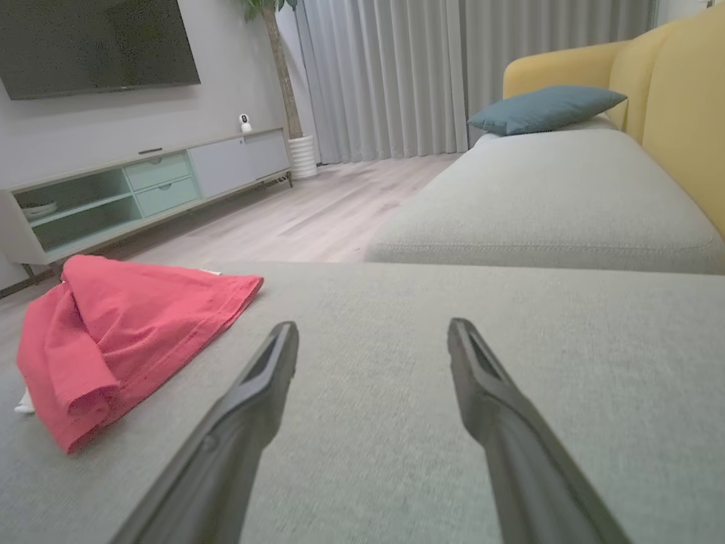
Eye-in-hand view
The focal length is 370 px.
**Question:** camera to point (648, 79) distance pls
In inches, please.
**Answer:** 49.5 in

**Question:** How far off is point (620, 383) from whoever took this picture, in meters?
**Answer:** 0.215 m

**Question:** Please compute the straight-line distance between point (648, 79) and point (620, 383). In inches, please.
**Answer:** 59.1 in

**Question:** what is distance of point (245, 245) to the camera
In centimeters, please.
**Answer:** 196.7 cm

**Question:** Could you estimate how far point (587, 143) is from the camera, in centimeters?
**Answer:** 108.5 cm

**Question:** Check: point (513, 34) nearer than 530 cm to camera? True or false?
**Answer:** true

